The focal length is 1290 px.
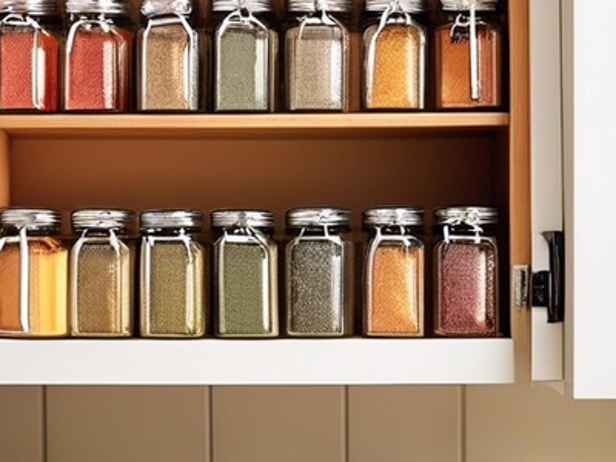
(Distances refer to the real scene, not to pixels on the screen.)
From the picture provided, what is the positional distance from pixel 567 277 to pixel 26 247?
0.55 meters

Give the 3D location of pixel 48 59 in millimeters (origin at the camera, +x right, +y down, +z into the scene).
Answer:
(-271, -179, 1331)

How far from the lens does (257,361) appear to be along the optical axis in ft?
4.30

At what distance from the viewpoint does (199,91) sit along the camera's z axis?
4.40 ft

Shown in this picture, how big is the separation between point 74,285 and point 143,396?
317 mm

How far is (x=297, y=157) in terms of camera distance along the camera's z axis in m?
1.57

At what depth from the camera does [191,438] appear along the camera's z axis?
63.2 inches

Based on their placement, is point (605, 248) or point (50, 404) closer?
point (605, 248)

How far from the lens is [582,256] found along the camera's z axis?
1.27 metres

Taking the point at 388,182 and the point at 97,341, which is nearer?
the point at 97,341

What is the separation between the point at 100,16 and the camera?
52.4 inches

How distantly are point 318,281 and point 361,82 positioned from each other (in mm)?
213

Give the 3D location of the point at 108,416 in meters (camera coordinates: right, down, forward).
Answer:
(-0.25, 0.23, 1.60)

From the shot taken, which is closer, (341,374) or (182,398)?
(341,374)

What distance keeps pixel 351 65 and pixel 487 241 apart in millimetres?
293

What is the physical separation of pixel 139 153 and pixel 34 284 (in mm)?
300

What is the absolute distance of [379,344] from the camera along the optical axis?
1.32 m

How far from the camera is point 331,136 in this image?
4.99ft

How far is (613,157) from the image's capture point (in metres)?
1.26

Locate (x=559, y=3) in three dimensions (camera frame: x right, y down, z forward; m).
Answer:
(0.25, -0.23, 1.29)

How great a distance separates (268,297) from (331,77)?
24 centimetres
